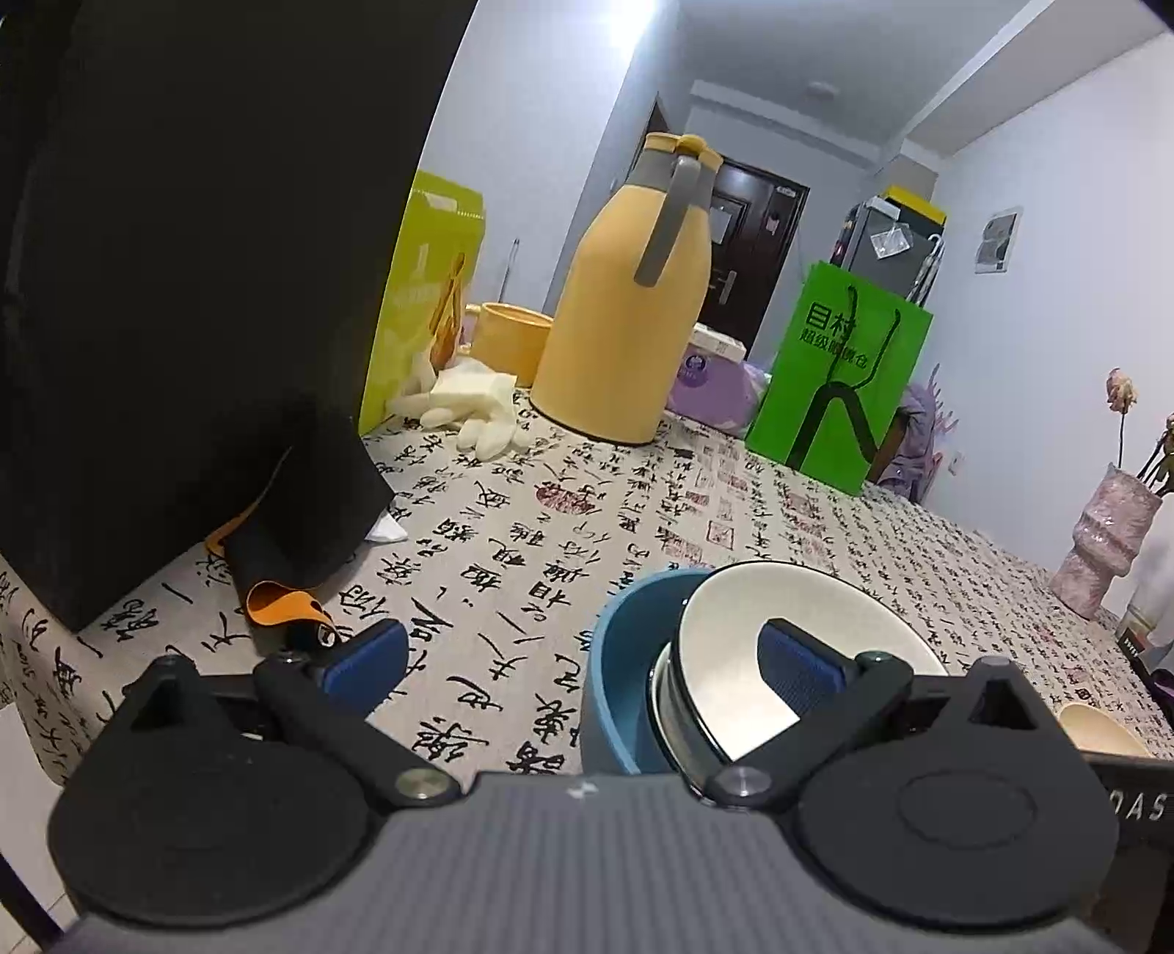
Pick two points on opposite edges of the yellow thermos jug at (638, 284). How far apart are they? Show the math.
Actual span ≈ 14.0 cm
Endpoints: (572, 262), (702, 305)
Span in pixels = √((702 − 572)² + (305 − 262)²) = 137 px
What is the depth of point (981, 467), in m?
1.698
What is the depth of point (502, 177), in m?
2.704
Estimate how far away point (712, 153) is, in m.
0.473
